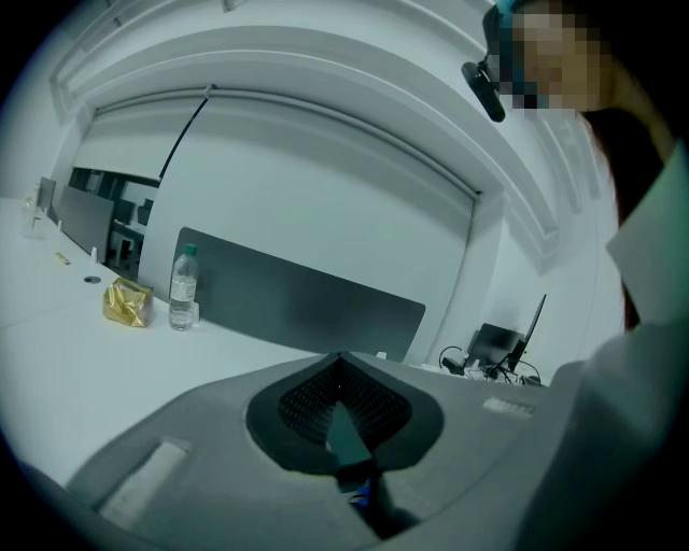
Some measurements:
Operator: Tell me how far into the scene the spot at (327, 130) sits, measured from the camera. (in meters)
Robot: around 0.649 meters
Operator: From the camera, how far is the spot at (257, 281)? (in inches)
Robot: around 16.1 inches
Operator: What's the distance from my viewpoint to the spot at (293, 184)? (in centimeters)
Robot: around 65.2 centimeters
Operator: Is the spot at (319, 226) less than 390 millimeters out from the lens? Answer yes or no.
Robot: no
